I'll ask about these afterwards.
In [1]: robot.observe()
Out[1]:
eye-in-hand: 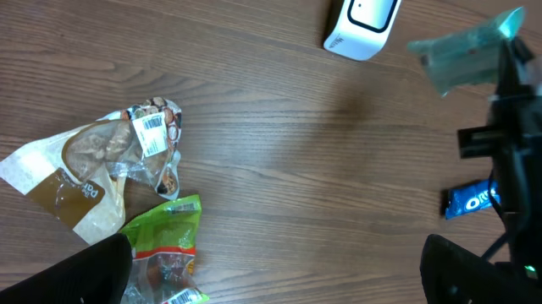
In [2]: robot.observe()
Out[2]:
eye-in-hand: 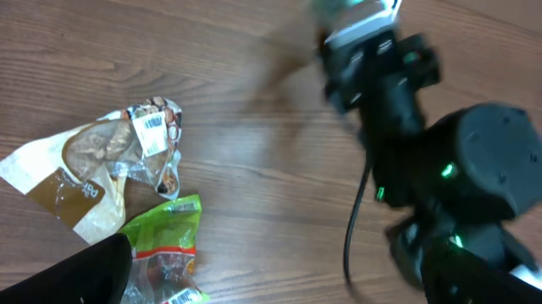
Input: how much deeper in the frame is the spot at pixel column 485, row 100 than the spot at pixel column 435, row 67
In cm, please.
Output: about 34.9 cm
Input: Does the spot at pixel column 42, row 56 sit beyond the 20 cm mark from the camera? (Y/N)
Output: Y
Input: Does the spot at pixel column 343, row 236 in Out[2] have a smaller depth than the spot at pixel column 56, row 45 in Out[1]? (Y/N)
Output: N
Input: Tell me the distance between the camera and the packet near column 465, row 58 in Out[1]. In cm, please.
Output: about 29.3 cm
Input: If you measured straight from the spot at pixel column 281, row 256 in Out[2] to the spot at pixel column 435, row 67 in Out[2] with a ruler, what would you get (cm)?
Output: about 34.8 cm
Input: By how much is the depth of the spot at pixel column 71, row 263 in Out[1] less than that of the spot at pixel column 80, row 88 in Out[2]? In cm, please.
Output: 30.7 cm
